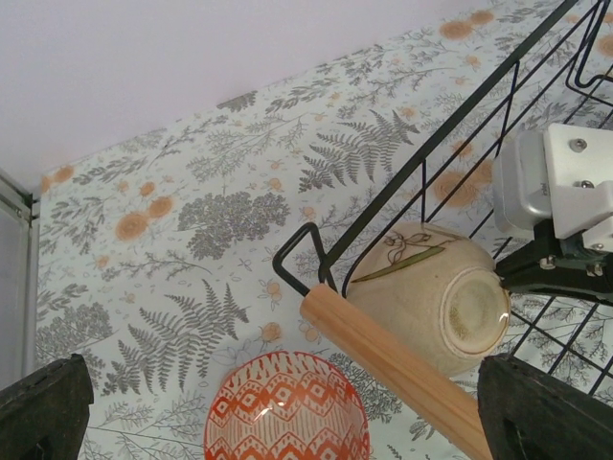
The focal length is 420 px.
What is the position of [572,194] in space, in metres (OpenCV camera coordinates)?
(0.100, -0.014, 0.164)

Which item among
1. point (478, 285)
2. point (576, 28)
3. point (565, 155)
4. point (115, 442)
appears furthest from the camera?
point (576, 28)

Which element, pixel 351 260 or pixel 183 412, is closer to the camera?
pixel 183 412

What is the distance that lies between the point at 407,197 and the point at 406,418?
0.21 metres

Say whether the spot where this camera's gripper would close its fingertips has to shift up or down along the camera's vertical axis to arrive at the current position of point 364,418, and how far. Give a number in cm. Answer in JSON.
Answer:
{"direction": "down", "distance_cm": 9.5}

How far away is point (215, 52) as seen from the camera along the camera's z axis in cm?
50.7

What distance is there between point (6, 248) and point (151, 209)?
0.21 metres

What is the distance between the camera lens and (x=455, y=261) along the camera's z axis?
27.6cm

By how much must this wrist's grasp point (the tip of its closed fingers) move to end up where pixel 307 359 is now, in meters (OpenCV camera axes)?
(0.006, 0.065, 0.222)

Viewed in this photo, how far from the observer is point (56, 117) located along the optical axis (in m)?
0.49

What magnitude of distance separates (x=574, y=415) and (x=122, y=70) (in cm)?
53.8

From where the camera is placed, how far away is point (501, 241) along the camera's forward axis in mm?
401

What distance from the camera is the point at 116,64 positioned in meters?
0.47

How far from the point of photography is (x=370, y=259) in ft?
1.00

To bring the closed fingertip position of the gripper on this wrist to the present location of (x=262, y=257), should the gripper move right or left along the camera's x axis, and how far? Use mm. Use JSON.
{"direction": "left", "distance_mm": 40}

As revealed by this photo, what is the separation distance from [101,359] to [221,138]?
0.30 metres

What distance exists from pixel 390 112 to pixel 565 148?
13.80 inches

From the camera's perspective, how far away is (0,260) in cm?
48.5

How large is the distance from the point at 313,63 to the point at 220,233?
0.927 ft

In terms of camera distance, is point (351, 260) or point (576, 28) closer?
point (351, 260)

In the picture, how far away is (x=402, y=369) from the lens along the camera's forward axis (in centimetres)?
18.7

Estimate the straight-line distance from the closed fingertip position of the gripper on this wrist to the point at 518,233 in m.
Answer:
0.14

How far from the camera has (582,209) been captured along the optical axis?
6.26 inches

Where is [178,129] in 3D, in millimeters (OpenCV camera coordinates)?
(-175, -137, 553)

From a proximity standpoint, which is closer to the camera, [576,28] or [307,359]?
[307,359]

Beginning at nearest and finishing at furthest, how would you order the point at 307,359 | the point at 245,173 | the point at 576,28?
the point at 307,359
the point at 245,173
the point at 576,28

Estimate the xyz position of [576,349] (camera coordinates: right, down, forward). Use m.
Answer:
(0.214, 0.095, 0.345)
